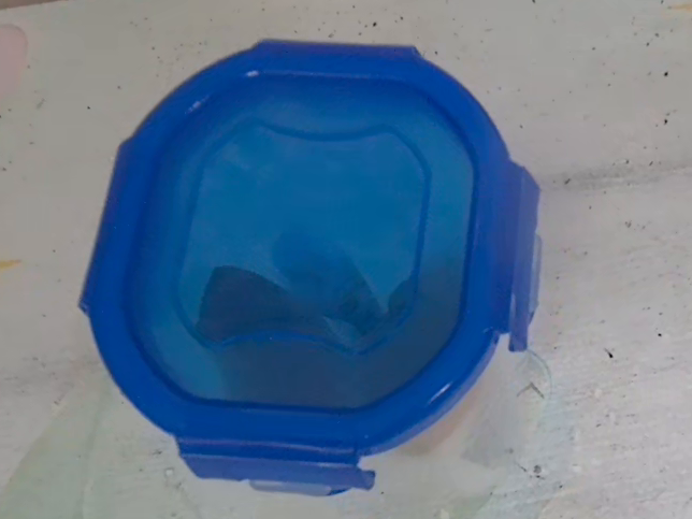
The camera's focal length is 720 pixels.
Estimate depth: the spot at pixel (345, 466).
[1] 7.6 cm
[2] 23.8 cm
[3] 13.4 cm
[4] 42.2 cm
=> 3
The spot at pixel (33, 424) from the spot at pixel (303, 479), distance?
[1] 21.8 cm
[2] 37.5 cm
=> 1
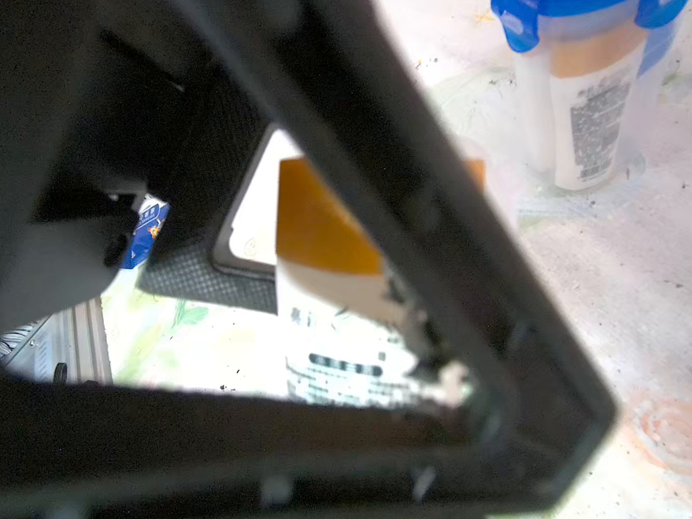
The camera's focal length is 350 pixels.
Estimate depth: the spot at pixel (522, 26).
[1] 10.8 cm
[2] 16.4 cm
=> 2
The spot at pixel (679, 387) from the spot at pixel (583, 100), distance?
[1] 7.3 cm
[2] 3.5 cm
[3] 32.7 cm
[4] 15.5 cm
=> 4
